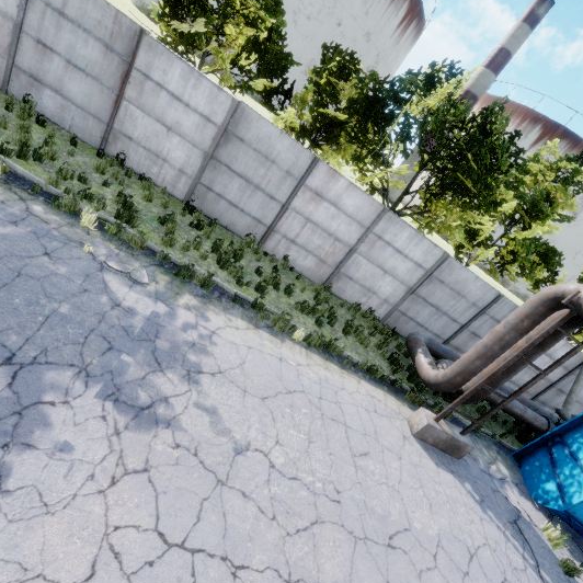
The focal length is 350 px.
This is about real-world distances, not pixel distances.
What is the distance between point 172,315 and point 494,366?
8294mm

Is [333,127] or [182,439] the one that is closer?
[182,439]

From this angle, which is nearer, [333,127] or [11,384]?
[11,384]

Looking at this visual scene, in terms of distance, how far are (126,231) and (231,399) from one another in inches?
181

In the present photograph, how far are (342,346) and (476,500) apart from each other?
16.8ft

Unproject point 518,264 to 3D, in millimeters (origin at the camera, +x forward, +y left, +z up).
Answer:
(18814, -12251, 1420)

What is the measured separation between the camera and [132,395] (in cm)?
541

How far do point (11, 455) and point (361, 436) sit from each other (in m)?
6.35

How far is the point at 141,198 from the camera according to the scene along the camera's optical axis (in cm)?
1045

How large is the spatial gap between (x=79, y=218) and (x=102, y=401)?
192 inches

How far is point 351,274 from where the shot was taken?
1322cm

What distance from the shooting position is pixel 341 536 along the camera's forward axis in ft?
18.4

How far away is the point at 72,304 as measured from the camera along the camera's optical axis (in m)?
6.09

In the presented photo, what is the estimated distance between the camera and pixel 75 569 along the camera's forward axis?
11.6ft

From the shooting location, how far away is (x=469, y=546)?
720cm

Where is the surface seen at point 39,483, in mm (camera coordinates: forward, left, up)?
(3917, 2825, -2166)

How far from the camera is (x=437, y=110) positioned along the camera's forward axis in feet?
46.8

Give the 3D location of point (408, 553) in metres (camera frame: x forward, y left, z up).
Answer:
(6.13, -2.08, -4.69)

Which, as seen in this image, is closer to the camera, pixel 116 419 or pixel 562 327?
pixel 116 419

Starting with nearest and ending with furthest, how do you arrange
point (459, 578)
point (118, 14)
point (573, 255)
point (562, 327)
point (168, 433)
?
point (168, 433) < point (459, 578) < point (562, 327) < point (118, 14) < point (573, 255)

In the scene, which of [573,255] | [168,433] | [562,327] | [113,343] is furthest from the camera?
[573,255]

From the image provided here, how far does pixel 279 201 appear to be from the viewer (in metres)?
11.9

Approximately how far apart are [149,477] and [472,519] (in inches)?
294
